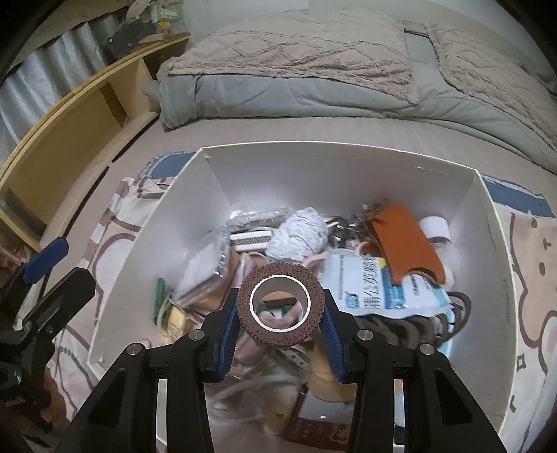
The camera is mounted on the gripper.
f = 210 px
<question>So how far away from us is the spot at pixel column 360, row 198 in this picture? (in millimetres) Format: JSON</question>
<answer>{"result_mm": 222}</answer>
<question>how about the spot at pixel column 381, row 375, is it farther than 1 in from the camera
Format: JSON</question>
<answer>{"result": true}</answer>
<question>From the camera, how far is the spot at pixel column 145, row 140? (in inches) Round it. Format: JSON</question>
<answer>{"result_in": 22}</answer>
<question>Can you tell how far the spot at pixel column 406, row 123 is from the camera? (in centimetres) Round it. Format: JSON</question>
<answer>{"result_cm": 40}</answer>
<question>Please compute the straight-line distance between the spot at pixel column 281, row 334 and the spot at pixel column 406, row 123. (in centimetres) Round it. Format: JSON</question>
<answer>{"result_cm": 55}</answer>
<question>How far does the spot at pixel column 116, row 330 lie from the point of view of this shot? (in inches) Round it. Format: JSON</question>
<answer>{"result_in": 6}</answer>
